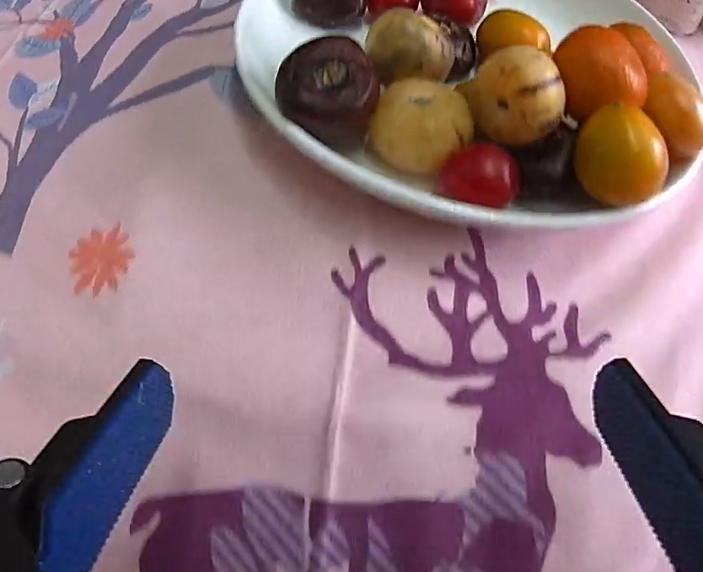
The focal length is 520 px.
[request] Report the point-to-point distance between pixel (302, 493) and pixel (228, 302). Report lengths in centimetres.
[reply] 7.6 centimetres
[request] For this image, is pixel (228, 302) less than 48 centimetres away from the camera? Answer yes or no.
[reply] yes
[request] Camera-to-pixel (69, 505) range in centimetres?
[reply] 7.0 centimetres
